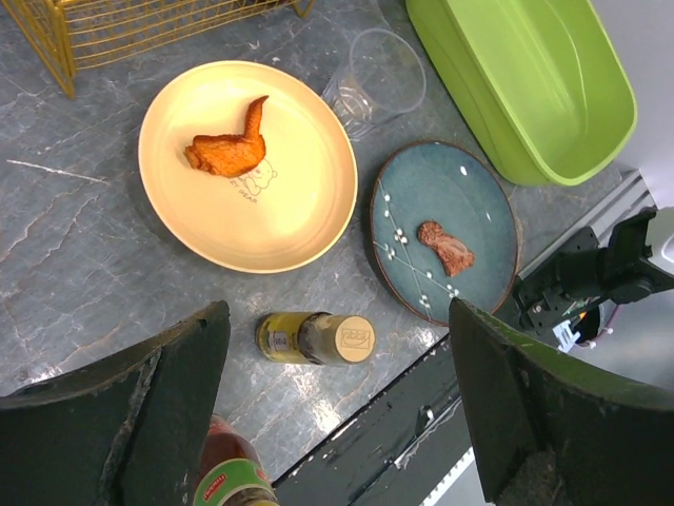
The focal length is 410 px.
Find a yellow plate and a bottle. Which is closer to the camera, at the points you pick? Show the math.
Yellow plate: pixel (272, 218), depth ≈ 39.3 cm
Bottle: pixel (291, 337), depth ≈ 29.4 cm
Compare the depths: 29.4 < 39.3
Answer: bottle
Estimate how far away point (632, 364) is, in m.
0.616
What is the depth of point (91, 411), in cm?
6.6
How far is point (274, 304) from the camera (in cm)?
38.5
